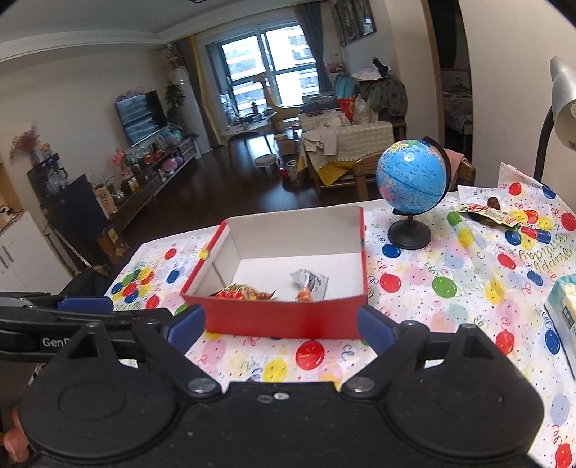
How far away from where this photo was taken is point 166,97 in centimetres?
386.3

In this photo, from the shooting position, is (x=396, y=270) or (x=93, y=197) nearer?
(x=396, y=270)

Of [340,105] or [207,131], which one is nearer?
[340,105]

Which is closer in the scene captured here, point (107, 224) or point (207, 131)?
point (107, 224)

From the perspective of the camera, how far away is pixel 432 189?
0.407 meters

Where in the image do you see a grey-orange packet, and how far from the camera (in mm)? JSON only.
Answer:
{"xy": [310, 284], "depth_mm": 439}

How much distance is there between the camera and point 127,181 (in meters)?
2.855

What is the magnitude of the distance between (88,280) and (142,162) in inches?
119.08

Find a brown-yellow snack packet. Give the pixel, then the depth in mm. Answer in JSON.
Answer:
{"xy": [486, 212], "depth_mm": 480}

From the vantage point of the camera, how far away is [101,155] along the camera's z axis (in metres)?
2.584

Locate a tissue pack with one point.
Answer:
(562, 306)

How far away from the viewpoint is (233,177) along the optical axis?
10.856 feet

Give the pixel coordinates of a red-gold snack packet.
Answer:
[241,292]

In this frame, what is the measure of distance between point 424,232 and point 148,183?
333.3 centimetres

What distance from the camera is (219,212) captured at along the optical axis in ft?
8.576

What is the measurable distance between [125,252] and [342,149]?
2.185 meters

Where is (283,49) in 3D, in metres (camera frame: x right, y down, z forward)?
(0.004, -3.522, 3.921)

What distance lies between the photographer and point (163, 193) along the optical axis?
3.499 meters

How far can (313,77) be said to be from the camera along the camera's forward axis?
4.202m

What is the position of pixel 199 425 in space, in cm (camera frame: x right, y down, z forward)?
(-1.7, 3.6, 4.3)

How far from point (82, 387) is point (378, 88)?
7.362ft

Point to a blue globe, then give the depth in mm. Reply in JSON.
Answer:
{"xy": [412, 176], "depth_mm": 405}
